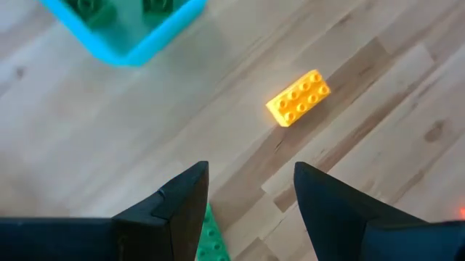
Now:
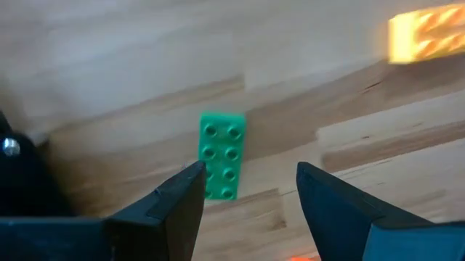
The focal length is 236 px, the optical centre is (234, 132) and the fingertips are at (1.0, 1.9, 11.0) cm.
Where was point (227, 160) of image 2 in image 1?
[211, 238]
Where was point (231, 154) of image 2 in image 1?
[211, 233]
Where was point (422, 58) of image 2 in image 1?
[292, 121]
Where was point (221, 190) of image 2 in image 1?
[216, 258]
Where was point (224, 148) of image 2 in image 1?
[206, 231]
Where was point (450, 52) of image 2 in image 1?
[305, 111]
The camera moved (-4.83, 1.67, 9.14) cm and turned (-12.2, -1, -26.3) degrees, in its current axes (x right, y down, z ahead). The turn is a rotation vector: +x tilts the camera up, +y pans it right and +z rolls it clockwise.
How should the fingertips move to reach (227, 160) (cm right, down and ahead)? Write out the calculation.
In image 1: (211, 238)
Lens distortion: small
With the camera's turn undone = (211, 238) rotated by (12.2, 1, 26.3) degrees = (185, 165)
Shift in x = 185 - 227 = -42 px
Pixels from centre = 185 - 234 = -49 px
Depth = (focal length * move right - pixels from centre * move ahead) / shift = (236 * (-4.83) - (-49) * 9.14) / (-42) = (-1139.88 - (-447.86)) / (-42) = -692.02 / (-42) = 16.5 cm
Right of the camera = (x - centre x) * depth / focal length = (227 - 234) * 16.5 / 236 = -0.5 cm
Down from the camera = (y - centre y) * depth / focal length = (160 - 132) * 16.5 / 236 = 2.0 cm
From the fingertips = (right, down, depth) - fingertips = (-0.5, 2.0, 16.5) - (1.0, 1.9, 11.0) = (-1.5, 0.1, 5.5) cm
Would the fingertips close on that exact spot? no
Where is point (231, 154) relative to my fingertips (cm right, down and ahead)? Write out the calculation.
In image 1: (211, 233)
Lens distortion: small
With the camera's turn undone = (211, 233) rotated by (12.2, 1, 26.3) degrees = (187, 161)
Shift in x = 187 - 231 = -44 px
Pixels from centre = 187 - 234 = -47 px
Depth = (focal length * move right - pixels from centre * move ahead) / shift = (236 * (-4.83) - (-47) * 9.14) / (-44) = (-1139.88 - (-429.58)) / (-44) = -710.3 / (-44) = 16.1 cm
Right of the camera = (x - centre x) * depth / focal length = (231 - 234) * 16.1 / 236 = -0.2 cm
Down from the camera = (y - centre y) * depth / focal length = (154 - 132) * 16.1 / 236 = 1.5 cm
From the fingertips = (right, down, depth) - fingertips = (-0.2, 1.5, 16.1) - (1.0, 1.9, 11.0) = (-1.2, -0.4, 5.1) cm
Would the fingertips close on that exact spot? no
